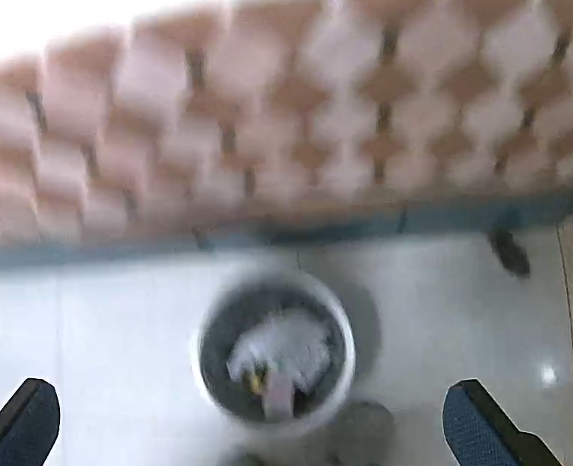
What's the camera's distance to point (427, 109)?
a: 1149mm
b: 607mm
c: 321mm
Answer:
c
Depth to point (211, 324), please.
a: 1605mm
b: 743mm
Answer:
b
distance from camera to point (494, 432)?
a: 40mm
b: 86mm
Answer:
b
what depth is point (256, 377) at
a: 800mm
b: 248mm
c: 445mm
d: 138mm
Answer:
a
Can you tell how far point (201, 187) is from the camera?
a: 688mm
b: 426mm
Answer:
b
Depth to point (434, 43), please.
a: 141mm
b: 254mm
Answer:
b
depth of point (154, 196)
a: 434mm
b: 206mm
c: 914mm
d: 1928mm
Answer:
a
How far do you reckon point (494, 432) is from point (154, 196)?
a: 732mm
b: 396mm
Answer:
b
